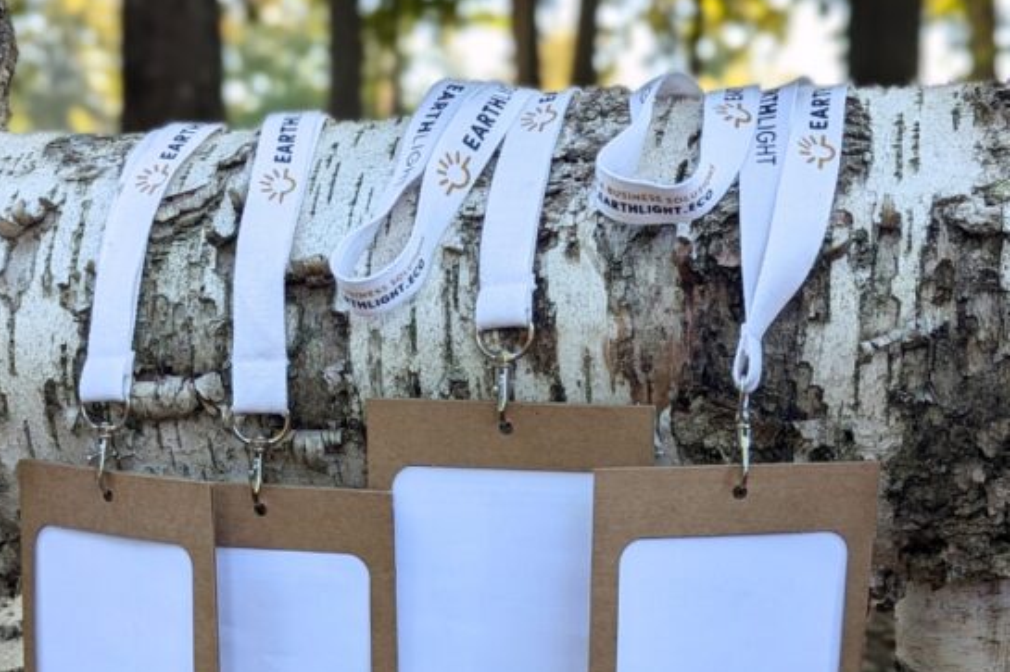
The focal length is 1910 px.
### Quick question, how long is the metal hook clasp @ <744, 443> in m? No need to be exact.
~0.04 meters

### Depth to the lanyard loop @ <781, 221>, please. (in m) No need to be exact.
~0.71 meters

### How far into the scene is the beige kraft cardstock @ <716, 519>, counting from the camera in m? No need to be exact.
~0.73 meters

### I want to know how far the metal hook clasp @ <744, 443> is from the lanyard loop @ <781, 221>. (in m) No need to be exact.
~0.08 meters

